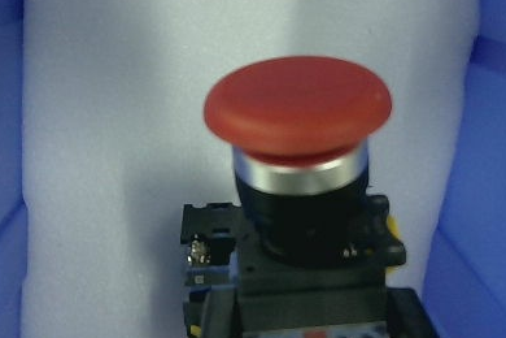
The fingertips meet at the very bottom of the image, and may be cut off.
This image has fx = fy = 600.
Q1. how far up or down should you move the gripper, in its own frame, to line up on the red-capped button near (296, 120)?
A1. 57mm up

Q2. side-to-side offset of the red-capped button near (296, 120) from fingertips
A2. 5mm to the left

